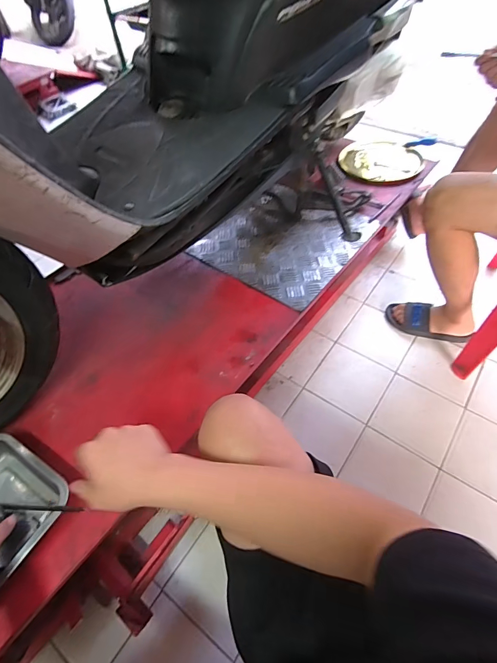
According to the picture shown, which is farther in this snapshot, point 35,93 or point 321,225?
point 35,93

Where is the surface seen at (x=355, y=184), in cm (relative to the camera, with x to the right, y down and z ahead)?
(32.3, -44.3, 108.9)

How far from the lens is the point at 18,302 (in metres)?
0.575

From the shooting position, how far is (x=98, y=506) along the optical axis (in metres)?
0.392

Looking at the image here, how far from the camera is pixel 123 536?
79.4cm

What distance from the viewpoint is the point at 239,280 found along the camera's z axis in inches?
34.78

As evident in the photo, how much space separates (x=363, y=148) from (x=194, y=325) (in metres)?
0.871

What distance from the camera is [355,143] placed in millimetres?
1219

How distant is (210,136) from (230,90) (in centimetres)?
9.9

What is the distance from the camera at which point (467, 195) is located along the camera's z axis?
0.726m

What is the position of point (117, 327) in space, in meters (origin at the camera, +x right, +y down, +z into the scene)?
(-0.299, -0.009, 0.825)

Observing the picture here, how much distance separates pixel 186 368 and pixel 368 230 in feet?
1.972

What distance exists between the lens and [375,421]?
96.6 cm

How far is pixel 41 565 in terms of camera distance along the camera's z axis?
1.750ft

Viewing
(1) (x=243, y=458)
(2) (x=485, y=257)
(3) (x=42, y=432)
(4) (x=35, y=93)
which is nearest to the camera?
(1) (x=243, y=458)

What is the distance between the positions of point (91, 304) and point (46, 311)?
0.248 meters

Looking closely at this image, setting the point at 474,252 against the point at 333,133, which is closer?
the point at 474,252

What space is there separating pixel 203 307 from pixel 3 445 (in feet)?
1.516

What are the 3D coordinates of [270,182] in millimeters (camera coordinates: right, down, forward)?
(41, -283, 689)

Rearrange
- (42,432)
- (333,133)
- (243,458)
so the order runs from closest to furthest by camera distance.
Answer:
(243,458), (42,432), (333,133)

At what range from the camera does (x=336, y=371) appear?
106.8 centimetres

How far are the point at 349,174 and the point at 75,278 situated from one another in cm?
87.8

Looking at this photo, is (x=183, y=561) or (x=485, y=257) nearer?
(x=183, y=561)
